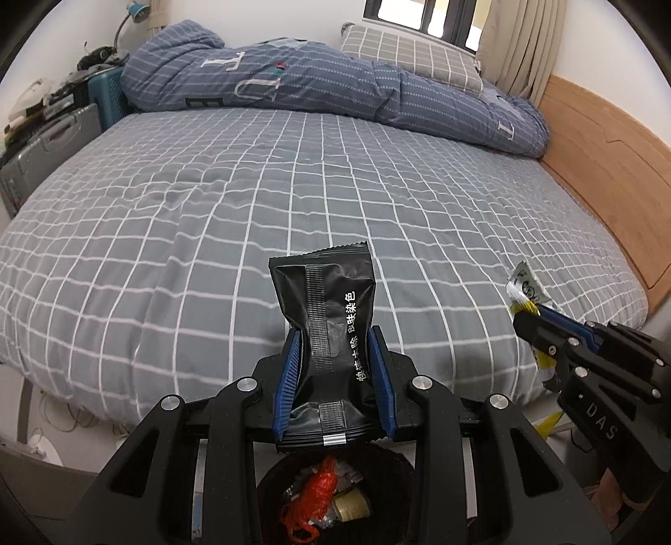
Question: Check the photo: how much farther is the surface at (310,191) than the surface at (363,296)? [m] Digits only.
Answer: 0.223

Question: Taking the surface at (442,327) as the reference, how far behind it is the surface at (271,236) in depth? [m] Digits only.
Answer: 0.059

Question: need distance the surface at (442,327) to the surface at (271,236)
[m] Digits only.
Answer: 0.204

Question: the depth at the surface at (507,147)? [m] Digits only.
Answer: 0.852

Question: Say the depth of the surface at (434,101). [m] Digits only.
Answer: 0.685

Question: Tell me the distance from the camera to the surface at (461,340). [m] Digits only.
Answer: 0.217

